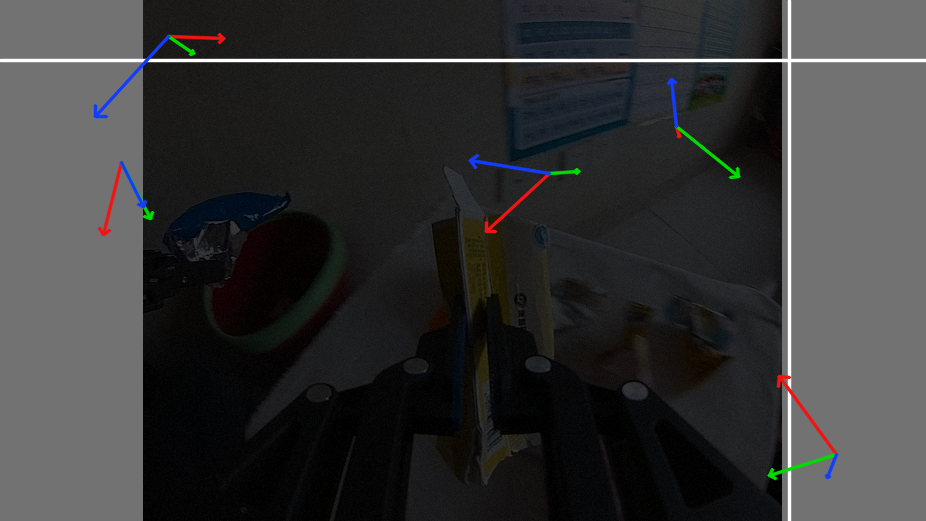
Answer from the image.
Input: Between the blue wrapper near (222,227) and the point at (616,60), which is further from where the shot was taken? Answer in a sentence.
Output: Of the point at (616,60) and the blue wrapper near (222,227), the more distant from the viewpoint is the point at (616,60).
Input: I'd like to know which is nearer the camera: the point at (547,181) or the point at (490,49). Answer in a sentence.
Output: In the comparison between the point at (547,181) and the point at (490,49), the closer to the camera is the point at (490,49).
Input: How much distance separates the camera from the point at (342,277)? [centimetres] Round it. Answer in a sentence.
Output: The estimated depth of the point at (342,277) from the camera is 38 cm.
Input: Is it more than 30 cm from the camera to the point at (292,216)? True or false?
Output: true
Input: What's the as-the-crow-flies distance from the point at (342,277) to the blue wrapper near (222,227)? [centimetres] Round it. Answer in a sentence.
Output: distance from the point at (342,277) to the blue wrapper near (222,227) is roughly 20 cm
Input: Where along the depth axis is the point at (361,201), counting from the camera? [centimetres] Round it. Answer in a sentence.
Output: From the lens, the point at (361,201) is about 53 cm away.
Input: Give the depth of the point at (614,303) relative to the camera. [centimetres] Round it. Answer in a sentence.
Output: From the lens, the point at (614,303) is about 32 cm away.
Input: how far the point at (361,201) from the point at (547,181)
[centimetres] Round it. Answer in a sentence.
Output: distance from the point at (361,201) to the point at (547,181) is roughly 43 cm
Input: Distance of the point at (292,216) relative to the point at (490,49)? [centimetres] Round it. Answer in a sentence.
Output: Measured in 3D, the distance from the point at (490,49) to the point at (292,216) is 42 cm.
